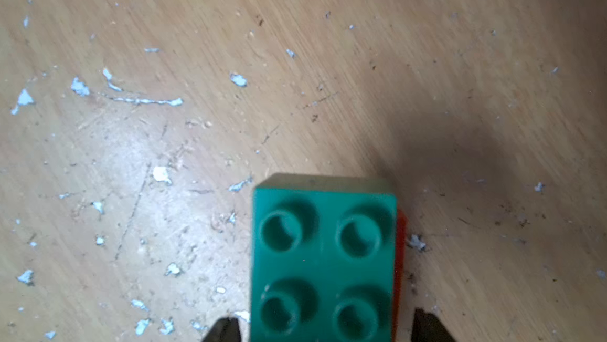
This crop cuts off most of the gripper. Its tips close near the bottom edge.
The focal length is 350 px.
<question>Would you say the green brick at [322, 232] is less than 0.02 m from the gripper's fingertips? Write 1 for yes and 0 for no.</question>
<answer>0</answer>
